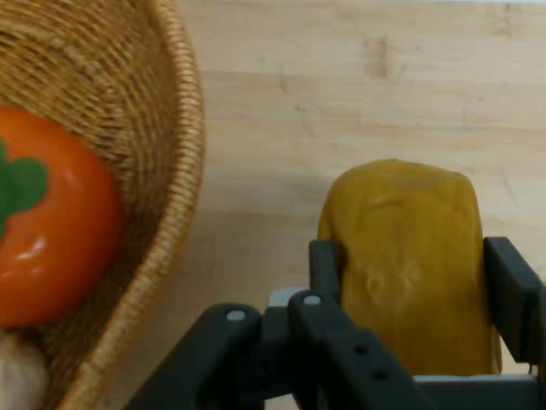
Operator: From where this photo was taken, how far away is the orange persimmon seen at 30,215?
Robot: 25.0 cm from the camera.
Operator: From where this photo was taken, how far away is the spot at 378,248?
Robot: 18.5 cm from the camera.
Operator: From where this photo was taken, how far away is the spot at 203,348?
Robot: 12.9 cm from the camera.
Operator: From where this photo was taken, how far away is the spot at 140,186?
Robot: 31.7 cm from the camera.
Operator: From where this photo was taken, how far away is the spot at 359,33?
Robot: 34.4 cm from the camera.
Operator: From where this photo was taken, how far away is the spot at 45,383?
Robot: 27.8 cm from the camera.
